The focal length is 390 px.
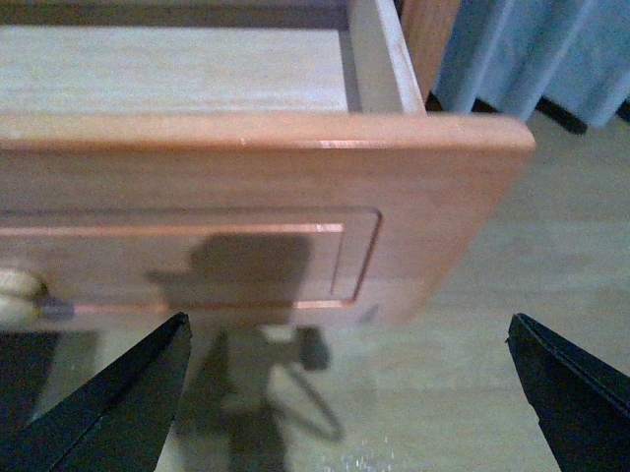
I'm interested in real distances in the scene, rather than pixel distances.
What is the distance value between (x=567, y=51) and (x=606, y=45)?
6.2 cm

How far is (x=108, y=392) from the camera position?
71 mm

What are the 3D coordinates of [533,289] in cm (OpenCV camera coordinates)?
(32.6, 7.3, 58.4)

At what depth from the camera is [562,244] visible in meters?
0.635

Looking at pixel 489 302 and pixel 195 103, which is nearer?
pixel 195 103

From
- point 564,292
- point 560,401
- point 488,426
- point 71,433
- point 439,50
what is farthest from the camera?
point 564,292

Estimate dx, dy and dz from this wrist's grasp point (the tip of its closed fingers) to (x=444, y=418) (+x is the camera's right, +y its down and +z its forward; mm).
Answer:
(151, 197, 380)

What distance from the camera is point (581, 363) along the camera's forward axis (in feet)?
0.260

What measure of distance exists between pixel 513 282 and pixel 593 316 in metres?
0.115

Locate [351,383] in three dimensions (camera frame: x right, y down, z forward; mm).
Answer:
(47, 185, 503)

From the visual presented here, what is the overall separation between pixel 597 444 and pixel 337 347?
463 millimetres

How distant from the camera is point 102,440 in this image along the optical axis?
0.067 m

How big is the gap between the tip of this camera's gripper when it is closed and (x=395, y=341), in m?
0.455

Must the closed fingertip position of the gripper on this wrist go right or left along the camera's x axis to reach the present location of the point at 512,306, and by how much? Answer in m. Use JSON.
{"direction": "right", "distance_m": 0.279}

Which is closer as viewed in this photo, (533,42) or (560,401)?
(560,401)

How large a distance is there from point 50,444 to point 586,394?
96 millimetres

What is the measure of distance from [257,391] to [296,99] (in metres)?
0.373

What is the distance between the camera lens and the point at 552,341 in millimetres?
87

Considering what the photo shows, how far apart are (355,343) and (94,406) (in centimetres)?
48.2

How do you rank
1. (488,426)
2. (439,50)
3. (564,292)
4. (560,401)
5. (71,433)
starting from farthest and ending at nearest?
(564,292) > (488,426) > (439,50) > (560,401) > (71,433)

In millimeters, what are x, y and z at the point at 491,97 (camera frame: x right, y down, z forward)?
(319, -259, 704)

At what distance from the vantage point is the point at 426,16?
9.48 inches

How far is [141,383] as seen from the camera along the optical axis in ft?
0.252

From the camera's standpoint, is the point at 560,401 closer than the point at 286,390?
Yes

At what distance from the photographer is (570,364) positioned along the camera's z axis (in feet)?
0.262

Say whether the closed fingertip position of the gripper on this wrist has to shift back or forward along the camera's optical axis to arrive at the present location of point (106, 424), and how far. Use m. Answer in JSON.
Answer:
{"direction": "back", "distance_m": 0.033}

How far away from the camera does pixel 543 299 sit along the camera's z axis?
1.883 ft
